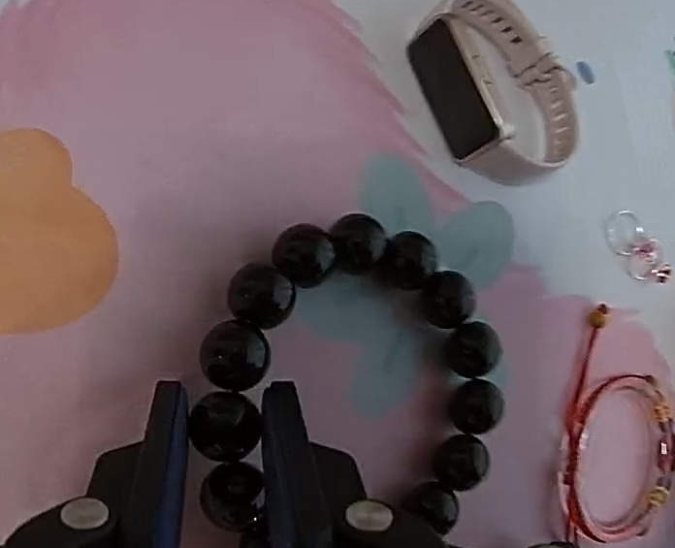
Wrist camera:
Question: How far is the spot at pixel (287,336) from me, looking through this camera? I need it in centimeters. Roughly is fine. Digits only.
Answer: 15

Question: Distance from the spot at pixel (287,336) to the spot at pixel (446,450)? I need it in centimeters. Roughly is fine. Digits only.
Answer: 5

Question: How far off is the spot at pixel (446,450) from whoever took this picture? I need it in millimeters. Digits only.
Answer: 151

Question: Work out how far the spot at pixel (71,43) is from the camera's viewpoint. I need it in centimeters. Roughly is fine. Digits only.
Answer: 14

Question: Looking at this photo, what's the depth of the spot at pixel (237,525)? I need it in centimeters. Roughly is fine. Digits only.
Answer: 12

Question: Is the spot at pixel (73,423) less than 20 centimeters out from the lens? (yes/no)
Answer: yes

